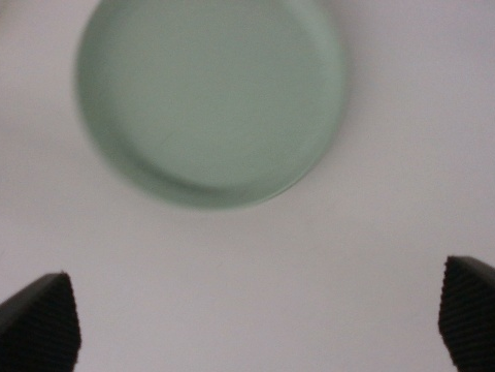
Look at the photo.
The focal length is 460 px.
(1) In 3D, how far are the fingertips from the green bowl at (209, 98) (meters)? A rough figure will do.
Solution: 0.23 meters
